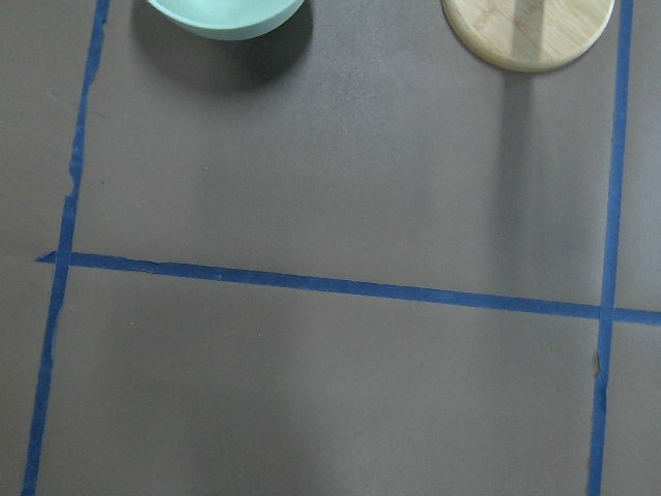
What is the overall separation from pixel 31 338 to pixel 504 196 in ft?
1.185

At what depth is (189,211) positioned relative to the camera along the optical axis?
0.351m

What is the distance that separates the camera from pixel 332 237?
1.160ft

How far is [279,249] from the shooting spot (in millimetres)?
352

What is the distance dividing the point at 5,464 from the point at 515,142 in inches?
17.30

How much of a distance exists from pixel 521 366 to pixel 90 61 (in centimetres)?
39.1

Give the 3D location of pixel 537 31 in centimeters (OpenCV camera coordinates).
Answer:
(15.5, -16.2, 36.0)

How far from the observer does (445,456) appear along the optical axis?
0.348 metres

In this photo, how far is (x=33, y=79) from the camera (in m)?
0.352

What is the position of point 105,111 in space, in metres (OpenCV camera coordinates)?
(-0.167, -0.100, 0.352)

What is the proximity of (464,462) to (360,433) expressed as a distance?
79 mm

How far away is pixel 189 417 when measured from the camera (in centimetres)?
34.3

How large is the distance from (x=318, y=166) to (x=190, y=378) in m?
0.180

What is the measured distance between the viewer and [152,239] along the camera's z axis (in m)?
0.349

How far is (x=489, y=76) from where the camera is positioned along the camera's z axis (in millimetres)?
364

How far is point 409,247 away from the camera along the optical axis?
35.5cm

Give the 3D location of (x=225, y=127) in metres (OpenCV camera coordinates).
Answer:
(-0.079, -0.088, 0.355)

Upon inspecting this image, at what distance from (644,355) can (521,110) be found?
207 millimetres
